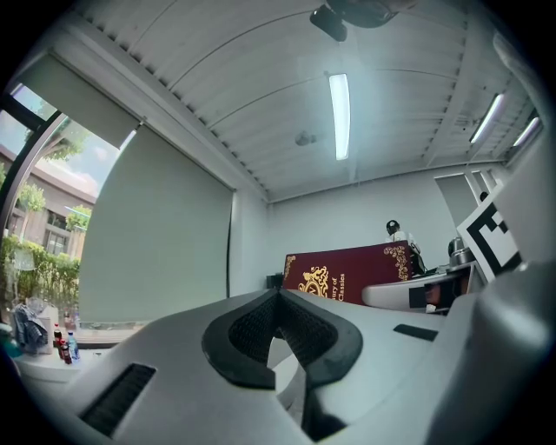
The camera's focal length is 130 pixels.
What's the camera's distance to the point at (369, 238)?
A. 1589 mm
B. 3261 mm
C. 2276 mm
C

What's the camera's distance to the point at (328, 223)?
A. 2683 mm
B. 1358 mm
A

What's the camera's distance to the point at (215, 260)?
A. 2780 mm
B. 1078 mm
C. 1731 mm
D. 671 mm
C

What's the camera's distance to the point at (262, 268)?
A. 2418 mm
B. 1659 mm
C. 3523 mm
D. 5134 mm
A

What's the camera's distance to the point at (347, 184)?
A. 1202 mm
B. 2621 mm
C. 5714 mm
B

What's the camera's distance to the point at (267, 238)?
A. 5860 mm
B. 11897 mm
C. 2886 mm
C

